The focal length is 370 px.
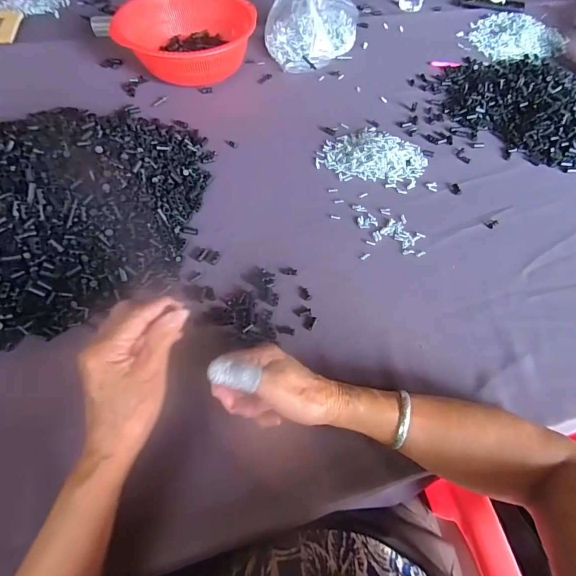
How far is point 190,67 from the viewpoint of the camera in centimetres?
66.3

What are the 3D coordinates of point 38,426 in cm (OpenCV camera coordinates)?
(-27.9, 15.6, 45.8)

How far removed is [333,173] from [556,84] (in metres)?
0.481

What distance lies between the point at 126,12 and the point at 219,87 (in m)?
0.188

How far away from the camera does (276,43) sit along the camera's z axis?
0.735 meters

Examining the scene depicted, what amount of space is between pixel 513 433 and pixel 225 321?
320 millimetres

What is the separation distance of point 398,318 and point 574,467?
8.58 inches

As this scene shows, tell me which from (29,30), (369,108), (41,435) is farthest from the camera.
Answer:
(29,30)

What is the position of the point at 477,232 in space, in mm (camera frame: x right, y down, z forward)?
(277, -81, 502)

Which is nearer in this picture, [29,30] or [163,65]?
[163,65]

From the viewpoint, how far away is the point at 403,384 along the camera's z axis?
40.3 centimetres

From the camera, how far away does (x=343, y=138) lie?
0.606 m

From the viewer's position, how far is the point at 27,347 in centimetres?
45.2

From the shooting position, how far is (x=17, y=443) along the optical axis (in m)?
0.454

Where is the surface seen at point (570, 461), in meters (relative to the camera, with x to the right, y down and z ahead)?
(0.241, 0.147, 0.297)

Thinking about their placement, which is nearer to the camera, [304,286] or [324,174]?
[304,286]

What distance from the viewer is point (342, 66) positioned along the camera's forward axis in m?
0.716

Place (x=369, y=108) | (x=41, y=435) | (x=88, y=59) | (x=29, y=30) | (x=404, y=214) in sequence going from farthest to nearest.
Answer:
(x=29, y=30), (x=88, y=59), (x=369, y=108), (x=404, y=214), (x=41, y=435)

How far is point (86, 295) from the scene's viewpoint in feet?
1.511

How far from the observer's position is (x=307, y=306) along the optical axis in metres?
0.456

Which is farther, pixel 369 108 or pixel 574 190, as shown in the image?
pixel 369 108

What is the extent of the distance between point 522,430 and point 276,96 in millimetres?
648

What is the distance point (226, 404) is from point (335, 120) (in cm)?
52.1
